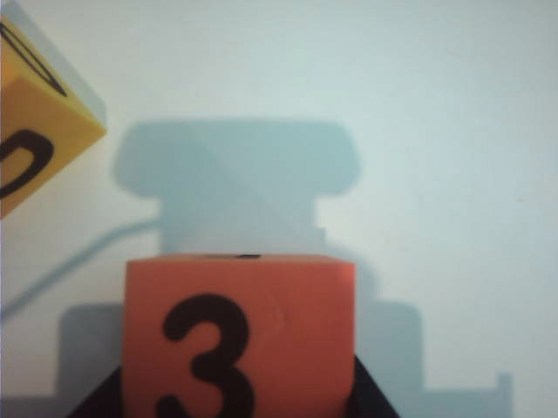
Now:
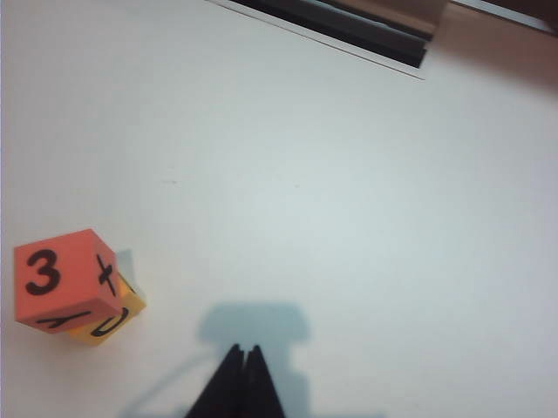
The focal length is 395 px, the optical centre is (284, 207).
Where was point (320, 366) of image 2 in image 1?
[513, 346]
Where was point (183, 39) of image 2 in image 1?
out of view
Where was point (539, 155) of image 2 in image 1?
out of view
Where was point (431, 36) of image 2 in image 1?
out of view
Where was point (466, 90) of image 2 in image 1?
out of view
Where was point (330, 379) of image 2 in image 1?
[532, 379]
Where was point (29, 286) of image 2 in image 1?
out of view
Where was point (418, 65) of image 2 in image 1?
out of view
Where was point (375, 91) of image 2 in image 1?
out of view
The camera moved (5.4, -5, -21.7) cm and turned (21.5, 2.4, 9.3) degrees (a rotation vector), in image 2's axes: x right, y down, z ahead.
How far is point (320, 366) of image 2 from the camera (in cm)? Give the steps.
Match in image 1: (513, 346)
Lens distortion: small
With the camera's turn undone = (513, 346) rotated by (-21.5, -2.4, -9.3) degrees = (574, 490)
Parallax in x = 574 − 320 = 254 px
Pixels from centre = 574 − 284 = 290 px
Depth = (focal length × move right − pixels from centre × move ahead) / parallax = (395 × 5.4 − 290 × (-21.7)) / 254 = (2133 − (-6293)) / 254 = 8426 / 254 = 33.2 cm
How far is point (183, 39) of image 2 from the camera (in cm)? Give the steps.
Match in image 1: out of view, so can't triangulate
Depth ≈ 49.4 cm
